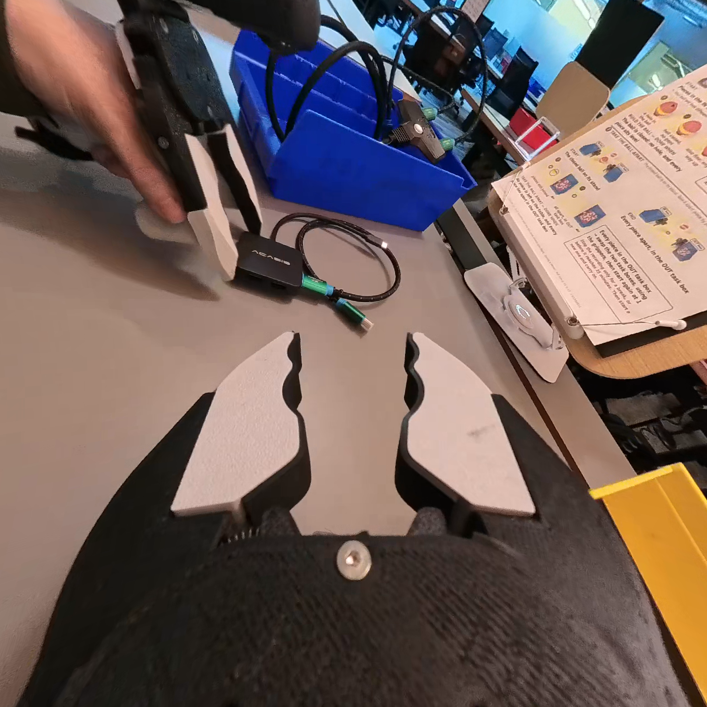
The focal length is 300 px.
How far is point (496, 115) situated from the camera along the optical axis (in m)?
1.96

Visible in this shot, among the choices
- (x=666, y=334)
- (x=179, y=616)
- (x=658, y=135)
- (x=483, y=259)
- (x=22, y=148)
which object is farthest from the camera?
(x=483, y=259)

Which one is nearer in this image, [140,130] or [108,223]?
[140,130]

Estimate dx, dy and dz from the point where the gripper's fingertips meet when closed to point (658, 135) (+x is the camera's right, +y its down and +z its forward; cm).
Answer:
(37.2, -25.8, 21.7)

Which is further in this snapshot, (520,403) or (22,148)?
(520,403)

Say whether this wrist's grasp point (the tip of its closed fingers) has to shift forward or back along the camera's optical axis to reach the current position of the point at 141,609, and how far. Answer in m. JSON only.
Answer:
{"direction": "back", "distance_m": 0.100}

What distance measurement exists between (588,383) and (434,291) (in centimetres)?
190.0

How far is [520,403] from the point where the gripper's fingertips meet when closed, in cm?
34.5

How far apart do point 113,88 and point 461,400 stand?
0.25 metres

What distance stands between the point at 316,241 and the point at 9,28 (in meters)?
0.24

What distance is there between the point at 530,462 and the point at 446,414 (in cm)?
2.3

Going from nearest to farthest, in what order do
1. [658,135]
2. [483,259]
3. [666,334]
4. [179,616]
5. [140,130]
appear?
[179,616]
[140,130]
[666,334]
[658,135]
[483,259]

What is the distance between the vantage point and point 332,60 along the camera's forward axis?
284 millimetres

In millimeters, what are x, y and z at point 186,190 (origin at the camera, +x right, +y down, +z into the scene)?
(-104, -102, 185)

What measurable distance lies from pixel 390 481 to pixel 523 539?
200 mm

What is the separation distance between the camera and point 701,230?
1.039ft

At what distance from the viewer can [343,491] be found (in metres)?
0.22

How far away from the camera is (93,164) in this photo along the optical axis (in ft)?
0.82

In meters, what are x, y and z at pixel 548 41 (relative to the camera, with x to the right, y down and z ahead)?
(2.947, -4.726, 4.492)

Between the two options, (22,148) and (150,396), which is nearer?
(150,396)

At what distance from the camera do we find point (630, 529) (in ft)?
1.03

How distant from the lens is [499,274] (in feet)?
1.87

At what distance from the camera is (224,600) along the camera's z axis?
45mm

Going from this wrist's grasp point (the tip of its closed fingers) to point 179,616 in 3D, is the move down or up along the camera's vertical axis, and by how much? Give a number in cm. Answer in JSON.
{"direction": "down", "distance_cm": 4.7}

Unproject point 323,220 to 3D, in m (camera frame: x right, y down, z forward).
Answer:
(-0.037, -0.162, 0.361)

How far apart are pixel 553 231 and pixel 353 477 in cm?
40.0

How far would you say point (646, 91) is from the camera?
4.87m
